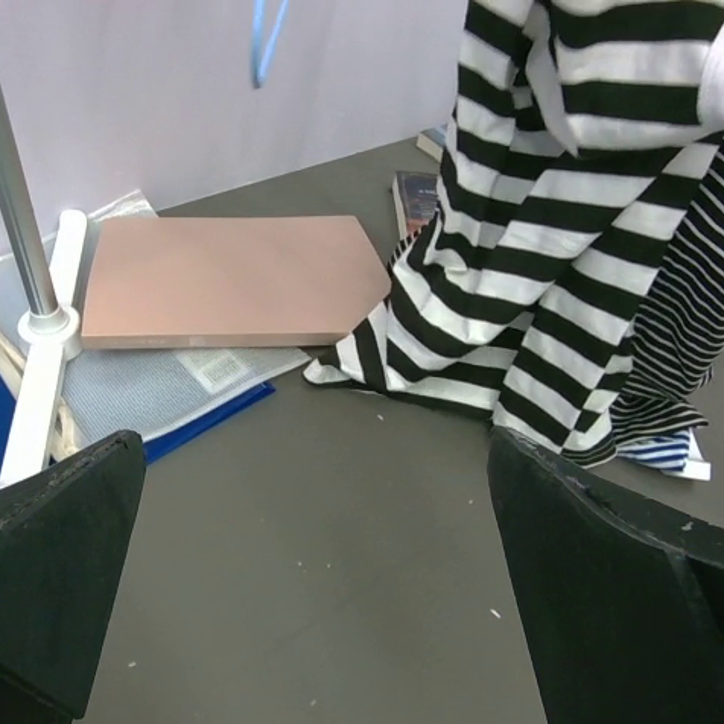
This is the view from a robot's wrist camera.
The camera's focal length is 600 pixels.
How far in the gripper's pointing direction does the dark striped garment @ (596, 102) lie beyond the fingertips? No need to be exact.

about 233 millimetres

Relative to the gripper, how far over to the left or right is the dark striped garment @ (596, 102)? No need to be exact.

right 152 millimetres

